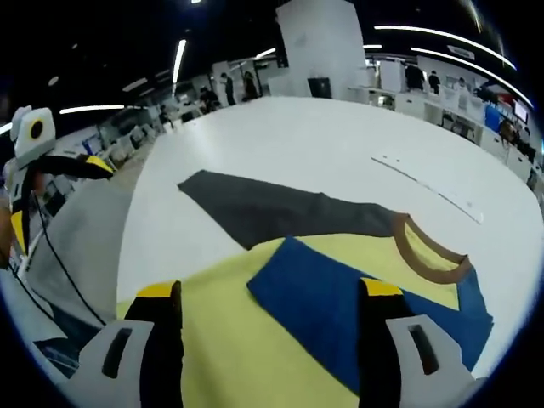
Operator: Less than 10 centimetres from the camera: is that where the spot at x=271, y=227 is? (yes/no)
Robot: no
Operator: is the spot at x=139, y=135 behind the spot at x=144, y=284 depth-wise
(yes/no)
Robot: yes
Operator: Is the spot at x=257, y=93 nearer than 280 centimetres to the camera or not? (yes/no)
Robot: no
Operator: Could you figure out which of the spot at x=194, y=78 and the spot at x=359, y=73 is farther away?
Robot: the spot at x=194, y=78
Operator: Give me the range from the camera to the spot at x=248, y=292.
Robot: 18 centimetres
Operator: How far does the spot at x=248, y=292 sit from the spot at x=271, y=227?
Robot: 10 centimetres
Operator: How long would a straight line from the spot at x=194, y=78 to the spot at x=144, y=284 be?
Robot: 612 centimetres
